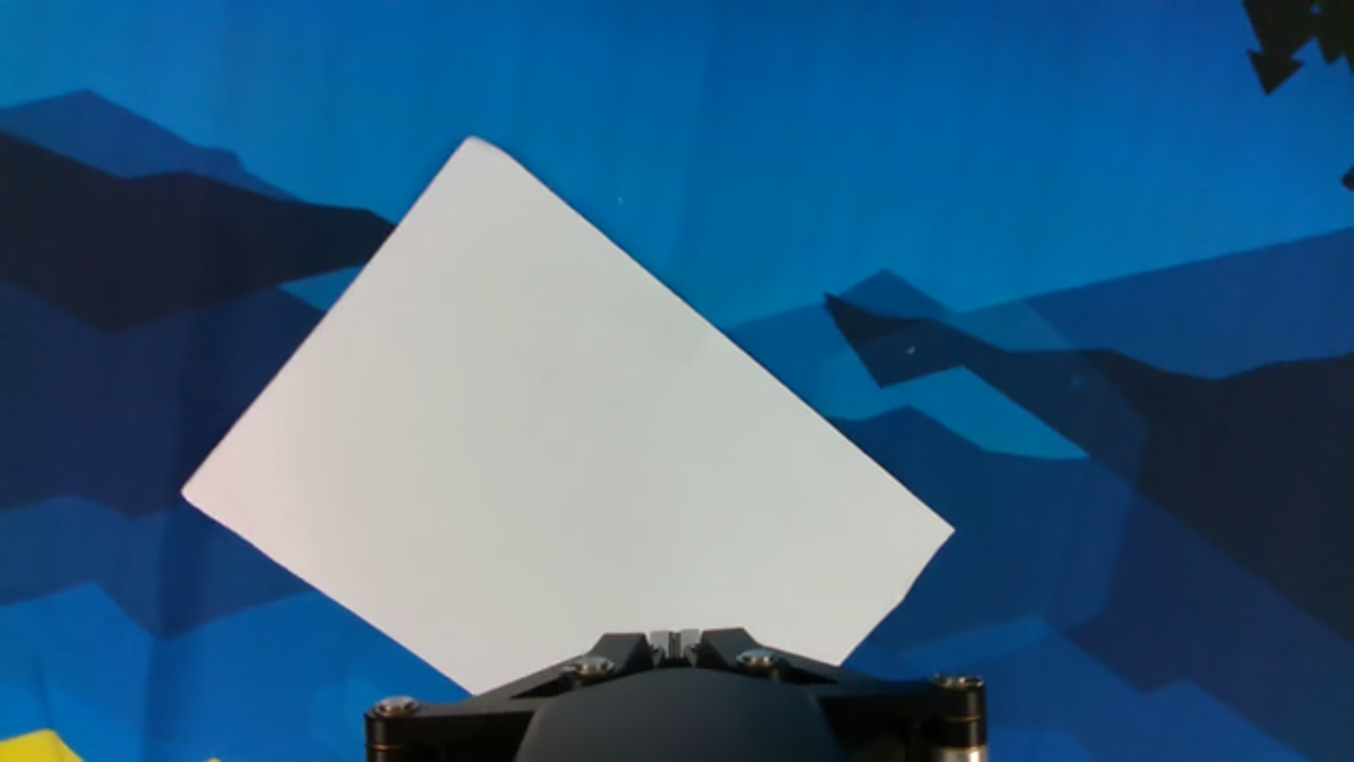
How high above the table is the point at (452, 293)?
0.000 meters

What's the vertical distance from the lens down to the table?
0.440 meters

